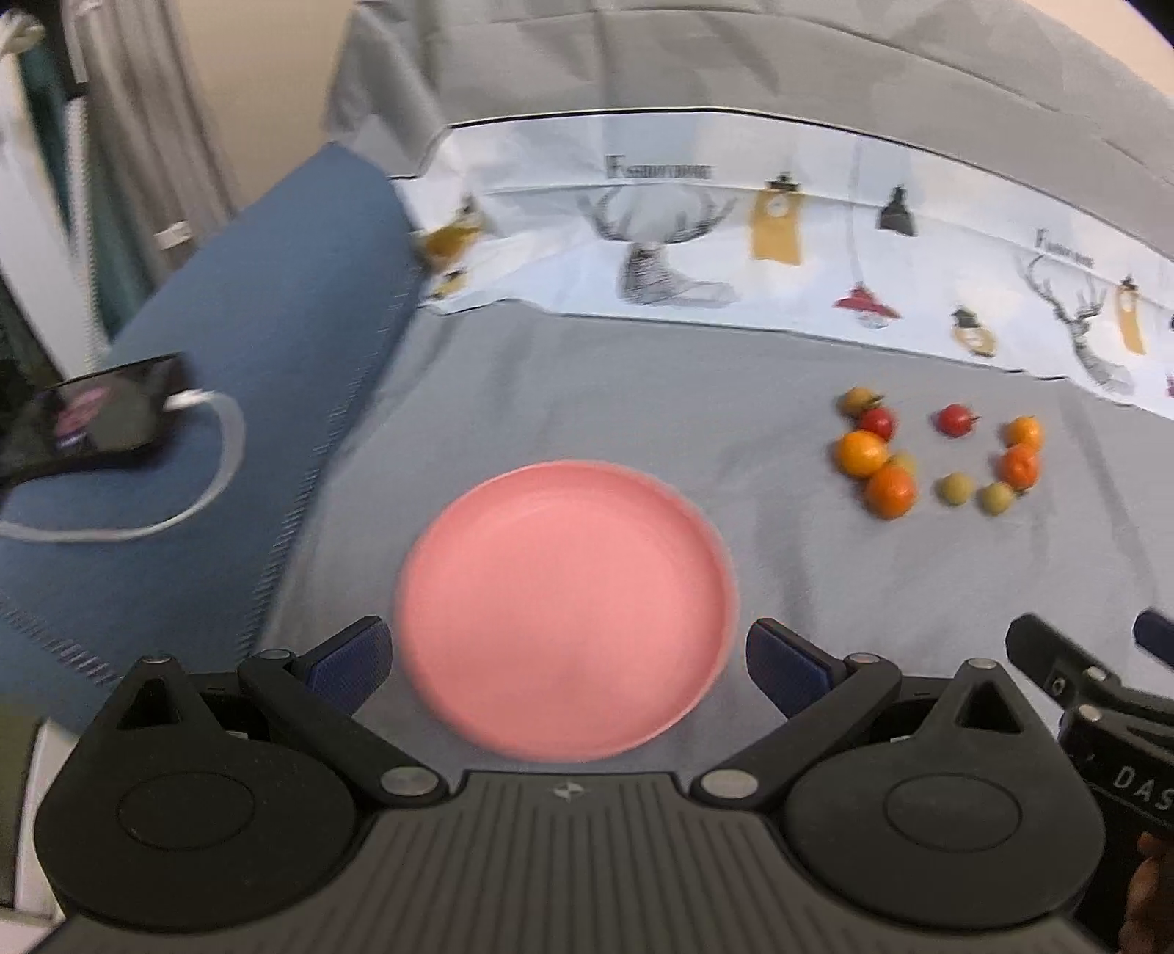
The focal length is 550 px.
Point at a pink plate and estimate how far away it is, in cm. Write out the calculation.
Location: (569, 601)
Edge pixels: (398, 611), (736, 611)
Size in pixels = 736 - 398 = 338 px
Actual size ≈ 19.9 cm
Distance from the camera = focal length × actual size / size in pixels = 550 × 19.9 / 338 = 32.4 cm
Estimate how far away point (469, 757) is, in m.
0.273
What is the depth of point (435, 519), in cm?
37.7
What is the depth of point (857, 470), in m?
0.375
